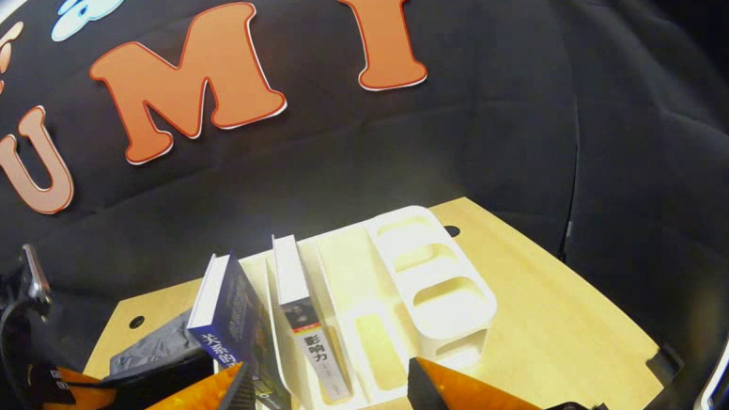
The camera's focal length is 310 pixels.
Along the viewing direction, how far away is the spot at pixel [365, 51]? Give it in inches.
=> 24.7 in
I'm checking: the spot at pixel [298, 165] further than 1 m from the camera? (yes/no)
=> no
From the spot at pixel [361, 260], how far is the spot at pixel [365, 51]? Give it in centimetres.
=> 53.0 cm
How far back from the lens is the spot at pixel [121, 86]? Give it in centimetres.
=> 46.7 cm
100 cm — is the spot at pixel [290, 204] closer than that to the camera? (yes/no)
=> yes
